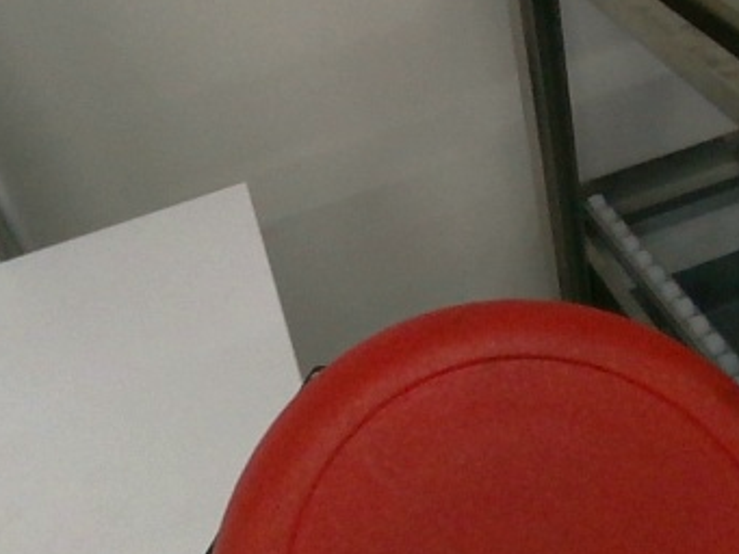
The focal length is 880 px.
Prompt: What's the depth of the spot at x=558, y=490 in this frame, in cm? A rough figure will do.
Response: 7 centimetres

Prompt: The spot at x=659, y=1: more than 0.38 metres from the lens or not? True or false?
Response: True

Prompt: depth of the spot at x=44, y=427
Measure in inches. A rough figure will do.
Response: 25 inches

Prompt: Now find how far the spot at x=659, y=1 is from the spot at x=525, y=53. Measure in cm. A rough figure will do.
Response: 27 centimetres

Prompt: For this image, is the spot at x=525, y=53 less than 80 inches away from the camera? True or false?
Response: True

